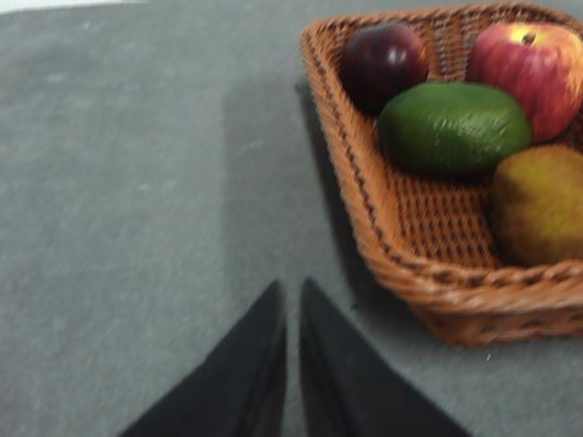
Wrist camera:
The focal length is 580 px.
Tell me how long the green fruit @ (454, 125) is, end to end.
0.085 metres
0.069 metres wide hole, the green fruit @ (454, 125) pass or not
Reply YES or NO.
YES
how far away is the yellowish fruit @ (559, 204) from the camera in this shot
0.255 metres
